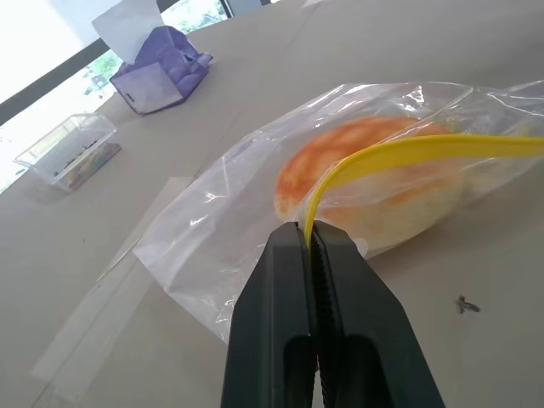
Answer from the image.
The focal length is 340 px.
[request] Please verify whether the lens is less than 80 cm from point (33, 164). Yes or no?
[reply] yes
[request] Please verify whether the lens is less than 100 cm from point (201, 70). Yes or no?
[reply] yes
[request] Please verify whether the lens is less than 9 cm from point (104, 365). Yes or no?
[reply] no
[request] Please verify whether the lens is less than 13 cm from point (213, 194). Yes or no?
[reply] no
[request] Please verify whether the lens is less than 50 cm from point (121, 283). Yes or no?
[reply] yes
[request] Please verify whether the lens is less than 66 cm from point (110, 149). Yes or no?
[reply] yes
